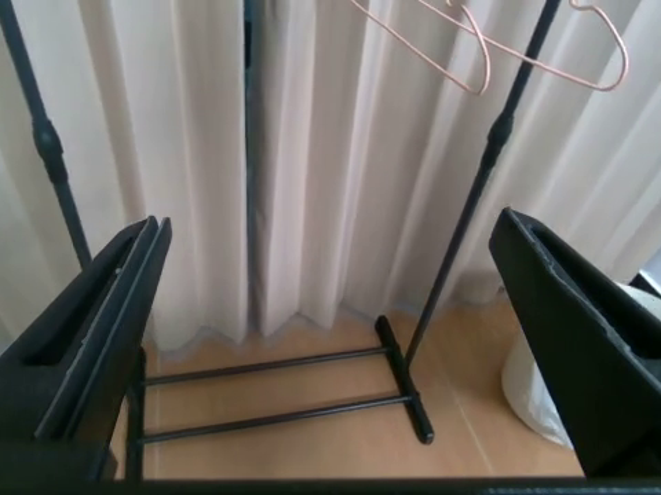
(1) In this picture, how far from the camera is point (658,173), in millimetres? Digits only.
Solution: 1340
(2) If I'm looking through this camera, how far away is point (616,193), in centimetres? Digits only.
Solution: 136.0
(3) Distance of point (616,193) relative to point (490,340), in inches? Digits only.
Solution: 22.6
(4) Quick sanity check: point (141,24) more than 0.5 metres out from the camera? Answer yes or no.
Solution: Yes.
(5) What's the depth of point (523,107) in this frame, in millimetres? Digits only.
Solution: 1035
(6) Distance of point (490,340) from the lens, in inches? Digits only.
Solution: 59.7
